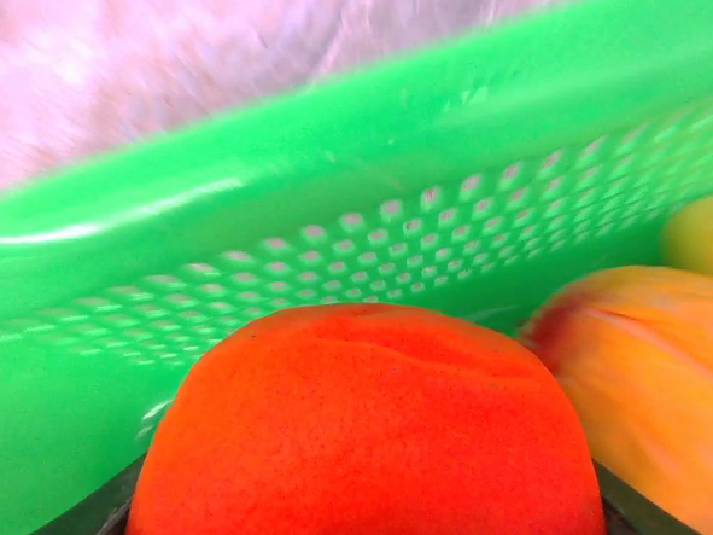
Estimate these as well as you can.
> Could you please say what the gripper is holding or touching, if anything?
The gripper seems to be holding or touching a rounded, bright orange-red object at the bottom of the view.
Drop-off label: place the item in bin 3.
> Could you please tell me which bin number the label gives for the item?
Bin 3
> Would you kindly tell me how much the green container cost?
I'm sorry, but I can't tell its price from a photo.
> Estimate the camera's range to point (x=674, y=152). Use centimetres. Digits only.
9.7
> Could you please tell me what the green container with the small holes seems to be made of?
Plastic
